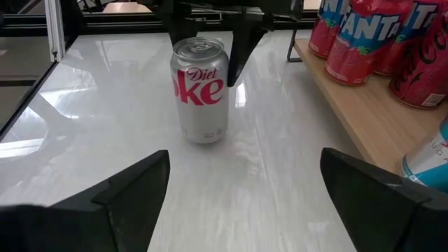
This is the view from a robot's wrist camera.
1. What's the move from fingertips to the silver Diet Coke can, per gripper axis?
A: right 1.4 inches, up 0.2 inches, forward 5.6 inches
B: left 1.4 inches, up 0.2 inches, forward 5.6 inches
B
